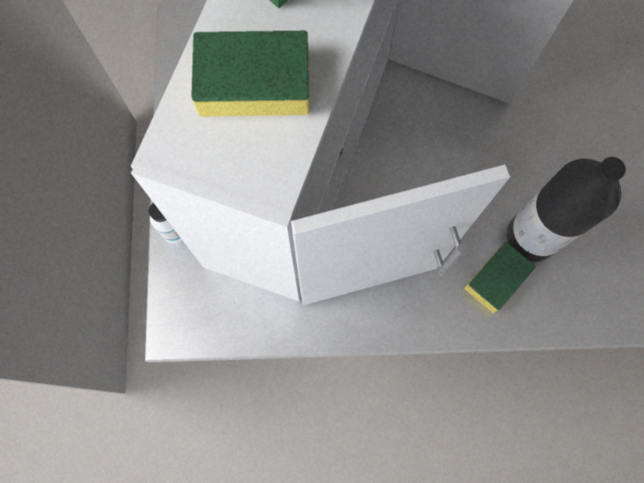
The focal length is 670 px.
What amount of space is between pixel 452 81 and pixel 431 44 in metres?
0.102

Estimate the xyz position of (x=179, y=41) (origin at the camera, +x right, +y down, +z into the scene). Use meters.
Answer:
(-0.255, -0.357, 1.196)

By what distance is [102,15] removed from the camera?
228.1 cm

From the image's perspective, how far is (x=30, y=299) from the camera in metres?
1.325

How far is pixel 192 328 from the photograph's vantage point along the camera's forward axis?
1.066m

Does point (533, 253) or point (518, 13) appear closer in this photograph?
point (518, 13)

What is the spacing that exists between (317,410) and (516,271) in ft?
3.455

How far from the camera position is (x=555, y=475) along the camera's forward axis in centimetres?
191.3

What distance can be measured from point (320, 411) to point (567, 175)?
1271mm

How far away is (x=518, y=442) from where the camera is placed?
76.18 inches

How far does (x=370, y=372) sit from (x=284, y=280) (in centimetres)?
110.9

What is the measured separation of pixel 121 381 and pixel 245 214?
1421 millimetres

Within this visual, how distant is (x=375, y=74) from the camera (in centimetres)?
116.6

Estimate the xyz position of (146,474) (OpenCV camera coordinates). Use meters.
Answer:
(-0.499, 0.664, 1.907)

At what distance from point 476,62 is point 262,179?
0.572 metres

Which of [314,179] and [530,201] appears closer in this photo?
[314,179]

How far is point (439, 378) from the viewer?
1.979 m

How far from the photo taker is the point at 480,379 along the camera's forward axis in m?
1.980

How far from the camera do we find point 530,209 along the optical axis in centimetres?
98.7

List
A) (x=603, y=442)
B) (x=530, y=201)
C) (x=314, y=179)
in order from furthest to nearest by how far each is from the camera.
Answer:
(x=603, y=442), (x=530, y=201), (x=314, y=179)

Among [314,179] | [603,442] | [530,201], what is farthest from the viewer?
[603,442]

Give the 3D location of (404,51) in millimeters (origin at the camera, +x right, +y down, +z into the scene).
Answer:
(141, -325, 1142)
